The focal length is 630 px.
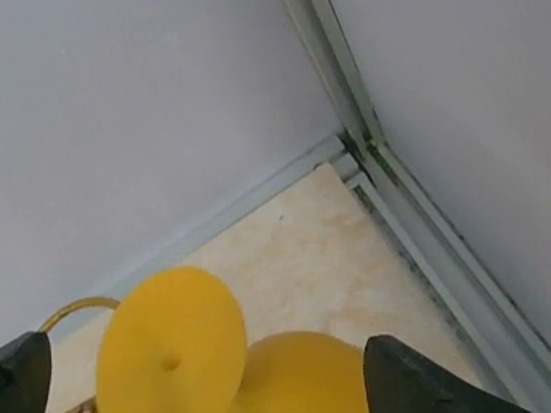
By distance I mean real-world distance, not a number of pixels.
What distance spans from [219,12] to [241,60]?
0.187ft

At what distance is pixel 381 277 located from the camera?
1.950 feet

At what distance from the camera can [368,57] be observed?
537mm

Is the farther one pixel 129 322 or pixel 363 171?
pixel 363 171

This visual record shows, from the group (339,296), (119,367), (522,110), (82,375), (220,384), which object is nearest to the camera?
(220,384)

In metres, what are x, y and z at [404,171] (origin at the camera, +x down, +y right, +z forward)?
(-0.036, 0.133, 0.677)

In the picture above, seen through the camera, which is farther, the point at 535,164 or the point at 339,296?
the point at 339,296

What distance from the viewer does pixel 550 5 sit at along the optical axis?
244 mm

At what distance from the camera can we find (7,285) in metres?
0.651

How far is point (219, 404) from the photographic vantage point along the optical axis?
0.736ft

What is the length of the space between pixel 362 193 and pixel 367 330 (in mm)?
149

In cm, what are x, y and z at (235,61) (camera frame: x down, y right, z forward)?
(-12.8, -3.7, 57.2)

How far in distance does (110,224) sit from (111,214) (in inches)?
0.56

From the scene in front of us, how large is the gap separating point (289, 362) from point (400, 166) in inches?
16.36

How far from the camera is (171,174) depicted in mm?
641

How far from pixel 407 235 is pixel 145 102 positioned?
0.907ft

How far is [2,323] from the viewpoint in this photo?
695mm

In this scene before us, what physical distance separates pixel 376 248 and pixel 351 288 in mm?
46

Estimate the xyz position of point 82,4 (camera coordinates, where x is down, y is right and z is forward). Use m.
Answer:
(-0.150, -0.143, 0.468)

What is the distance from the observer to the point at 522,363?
0.531 meters

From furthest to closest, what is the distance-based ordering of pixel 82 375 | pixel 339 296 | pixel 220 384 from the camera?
pixel 82 375 > pixel 339 296 > pixel 220 384

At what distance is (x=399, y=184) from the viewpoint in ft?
2.211

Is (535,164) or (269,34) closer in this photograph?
(535,164)
